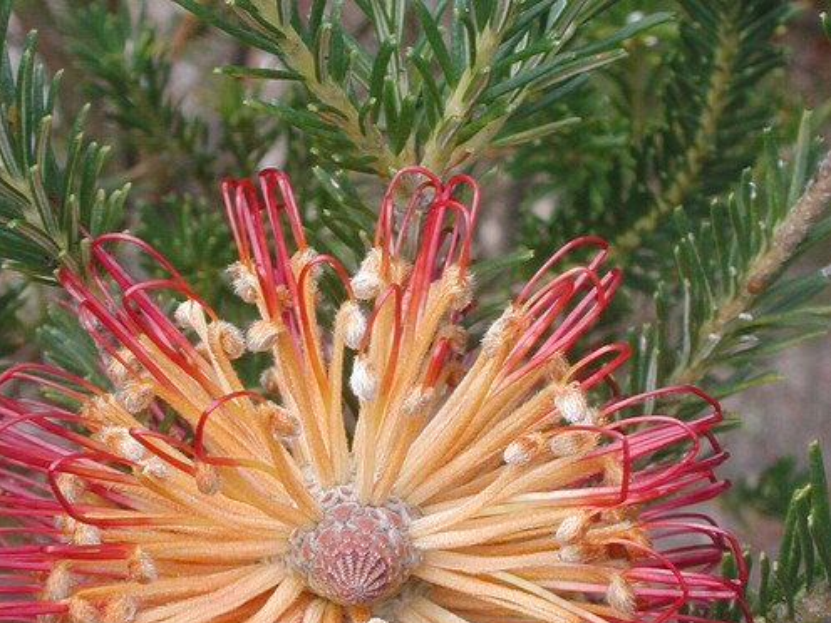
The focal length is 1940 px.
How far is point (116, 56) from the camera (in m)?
0.272
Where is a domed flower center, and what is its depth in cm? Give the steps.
Location: (356, 550)
Edge pixels: (289, 561), (409, 540)
Size in the image = √((409 - 289)² + (561 - 540)²) = 122 px
True size ≈ 1.3 cm
Distance from the camera = focal length × true size / size in the image = 1940 × 1.3 / 122 = 20.7 cm
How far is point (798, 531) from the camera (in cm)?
20.1
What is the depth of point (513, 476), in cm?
20.6
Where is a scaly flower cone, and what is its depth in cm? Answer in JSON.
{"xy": [344, 585], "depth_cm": 20.4}
